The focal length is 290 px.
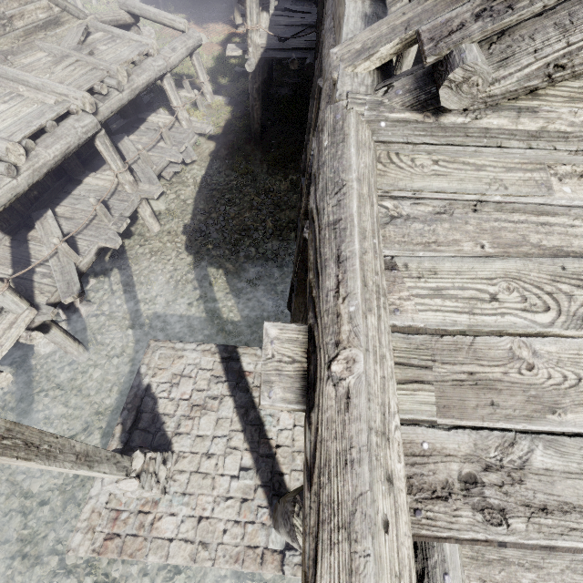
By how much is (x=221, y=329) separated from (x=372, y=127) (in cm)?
766

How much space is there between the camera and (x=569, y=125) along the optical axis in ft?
5.79

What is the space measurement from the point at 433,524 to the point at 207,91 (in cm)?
1547

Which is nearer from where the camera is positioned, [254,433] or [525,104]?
[525,104]

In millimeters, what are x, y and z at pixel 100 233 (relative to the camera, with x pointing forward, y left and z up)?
(8156, 5340, 1619)

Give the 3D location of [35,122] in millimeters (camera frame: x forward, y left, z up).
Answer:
(6500, 5698, 3768)

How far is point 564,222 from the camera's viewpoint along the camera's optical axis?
5.59 ft

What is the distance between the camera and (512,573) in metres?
1.27

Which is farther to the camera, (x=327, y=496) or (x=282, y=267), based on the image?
(x=282, y=267)

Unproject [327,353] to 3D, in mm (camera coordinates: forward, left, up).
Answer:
(1272, -157, -272)

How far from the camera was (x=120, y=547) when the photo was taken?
5.01 meters

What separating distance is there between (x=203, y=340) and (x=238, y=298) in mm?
1643

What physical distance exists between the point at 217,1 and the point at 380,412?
3411cm

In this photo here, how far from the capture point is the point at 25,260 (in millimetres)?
7578

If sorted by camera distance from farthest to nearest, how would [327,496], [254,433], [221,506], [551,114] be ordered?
1. [254,433]
2. [221,506]
3. [551,114]
4. [327,496]

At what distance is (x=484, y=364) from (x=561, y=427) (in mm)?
370

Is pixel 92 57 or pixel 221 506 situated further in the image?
pixel 92 57

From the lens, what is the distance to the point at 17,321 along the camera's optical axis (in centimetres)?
643

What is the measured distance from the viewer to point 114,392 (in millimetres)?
7895

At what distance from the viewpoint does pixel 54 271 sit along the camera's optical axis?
7289 millimetres

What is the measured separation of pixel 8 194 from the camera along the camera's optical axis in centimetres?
602

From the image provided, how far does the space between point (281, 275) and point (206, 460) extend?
5.59 meters

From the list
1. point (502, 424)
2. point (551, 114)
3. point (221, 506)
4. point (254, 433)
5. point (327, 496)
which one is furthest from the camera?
point (254, 433)
